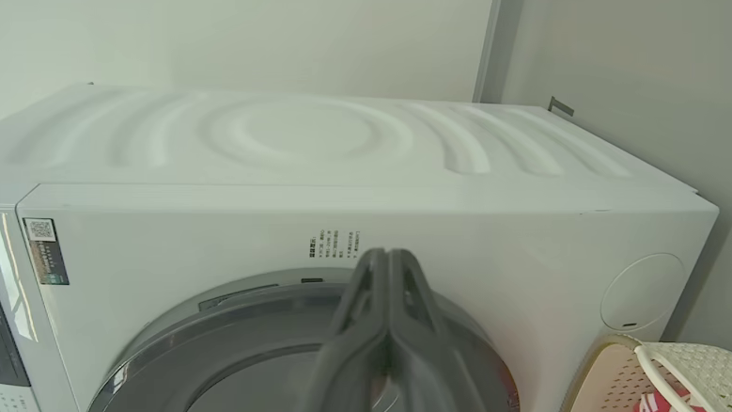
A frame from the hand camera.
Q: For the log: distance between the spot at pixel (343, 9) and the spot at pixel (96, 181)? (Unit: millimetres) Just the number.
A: 565
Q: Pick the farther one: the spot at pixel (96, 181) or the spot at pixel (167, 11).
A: spot at pixel (167, 11)
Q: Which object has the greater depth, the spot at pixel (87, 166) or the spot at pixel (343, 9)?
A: spot at pixel (343, 9)
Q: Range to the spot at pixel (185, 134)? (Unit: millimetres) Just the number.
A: 412
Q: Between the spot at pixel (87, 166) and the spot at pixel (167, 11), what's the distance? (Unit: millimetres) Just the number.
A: 492
